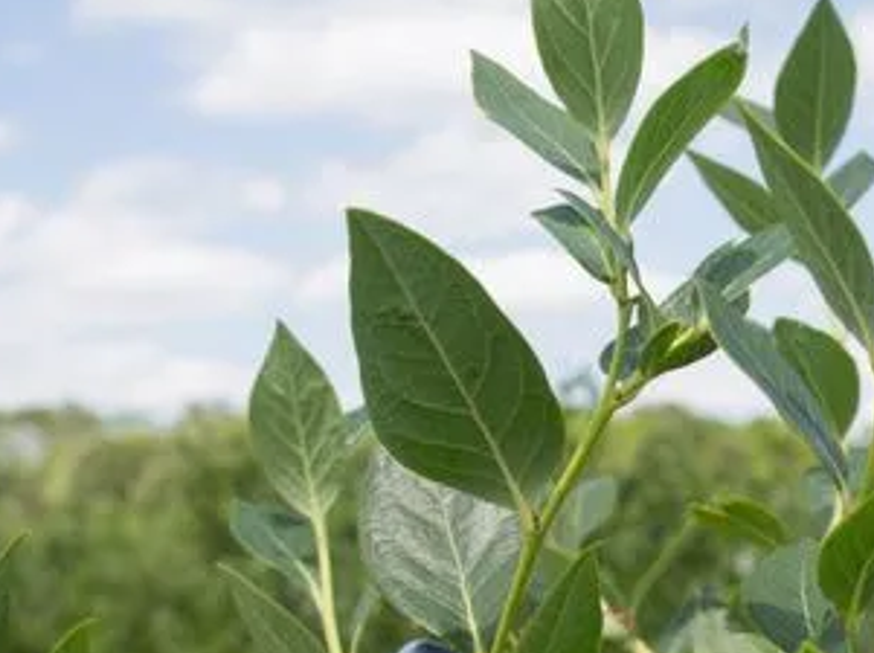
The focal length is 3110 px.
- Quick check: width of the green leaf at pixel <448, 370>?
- 2.4 cm
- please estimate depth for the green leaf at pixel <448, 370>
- 44.9 cm
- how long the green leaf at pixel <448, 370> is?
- 4.9 cm
